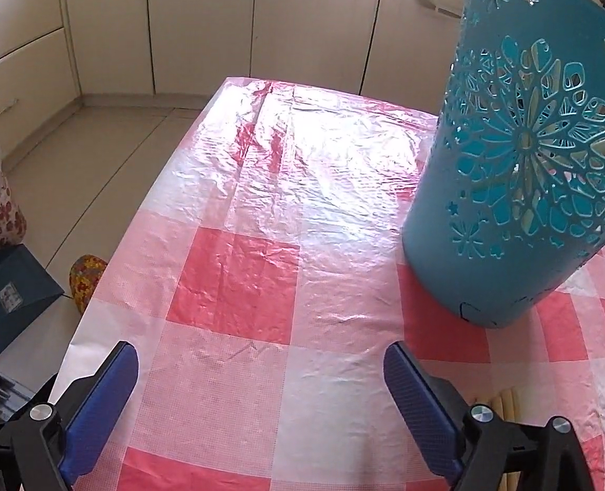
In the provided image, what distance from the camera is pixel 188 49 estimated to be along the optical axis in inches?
35.20

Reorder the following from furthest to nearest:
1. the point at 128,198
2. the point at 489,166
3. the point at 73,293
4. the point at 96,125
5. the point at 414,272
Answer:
the point at 96,125 > the point at 128,198 > the point at 73,293 > the point at 414,272 > the point at 489,166

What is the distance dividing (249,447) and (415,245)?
0.420ft

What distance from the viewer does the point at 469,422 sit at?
0.068 meters

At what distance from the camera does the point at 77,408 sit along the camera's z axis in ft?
0.203

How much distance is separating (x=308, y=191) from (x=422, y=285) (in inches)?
3.46

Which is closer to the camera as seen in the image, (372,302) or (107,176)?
(372,302)

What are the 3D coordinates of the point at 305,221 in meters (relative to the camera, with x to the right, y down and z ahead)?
(0.002, -0.013, 0.181)

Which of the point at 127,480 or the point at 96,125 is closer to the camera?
the point at 127,480

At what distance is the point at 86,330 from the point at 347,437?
117mm

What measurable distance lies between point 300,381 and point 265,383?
0.015 metres

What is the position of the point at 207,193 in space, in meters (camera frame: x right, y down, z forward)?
(-0.054, -0.030, 0.178)

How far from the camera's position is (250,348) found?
127 millimetres

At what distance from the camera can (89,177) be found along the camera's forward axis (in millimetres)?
795

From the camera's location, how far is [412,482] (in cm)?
9.9

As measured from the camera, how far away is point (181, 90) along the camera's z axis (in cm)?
101.9

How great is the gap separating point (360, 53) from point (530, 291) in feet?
3.175

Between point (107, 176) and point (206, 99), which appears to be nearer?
point (107, 176)

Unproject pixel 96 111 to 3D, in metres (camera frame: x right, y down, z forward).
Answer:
(-0.819, -0.561, 1.042)

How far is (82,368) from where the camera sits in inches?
3.96

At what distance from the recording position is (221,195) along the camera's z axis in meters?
0.180

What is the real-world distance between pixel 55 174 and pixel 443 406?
1109 mm

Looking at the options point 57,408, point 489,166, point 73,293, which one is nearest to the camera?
point 57,408
